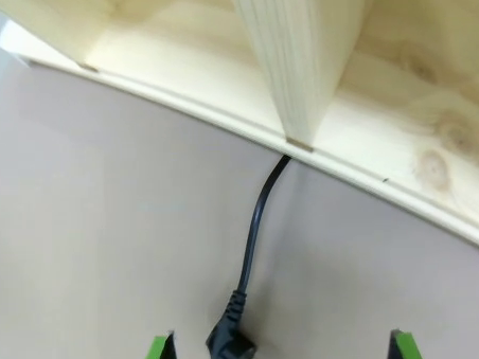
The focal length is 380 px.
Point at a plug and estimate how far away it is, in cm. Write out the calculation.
Pixel: (231, 349)
Edges: (206, 345), (245, 336)
Size in pixels = sqrt((245 - 206)**2 + (345 - 336)**2) = 40 px
Real size ~ 3.2 cm
Depth = focal length * real size / size in pixels = 380 * 3.2 / 40 = 30.4 cm
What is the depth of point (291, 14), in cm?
9.9
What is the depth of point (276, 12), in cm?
10.0
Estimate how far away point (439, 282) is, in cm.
29.2
